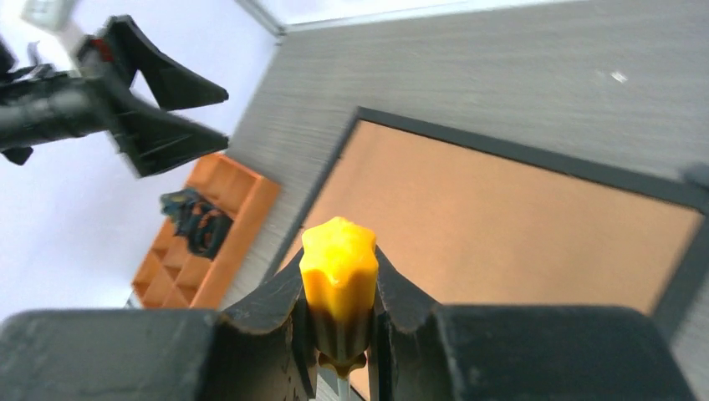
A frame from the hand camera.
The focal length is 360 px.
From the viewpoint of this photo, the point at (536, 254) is 13.8 inches away.
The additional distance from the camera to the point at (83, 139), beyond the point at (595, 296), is 15.8 inches.
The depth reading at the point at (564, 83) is 15.9 inches.
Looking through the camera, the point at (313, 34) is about 31.0 inches away.
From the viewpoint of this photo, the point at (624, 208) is 12.9 inches away.
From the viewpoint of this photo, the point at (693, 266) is 11.2 inches away.
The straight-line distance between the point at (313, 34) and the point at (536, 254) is 26.0 inches.
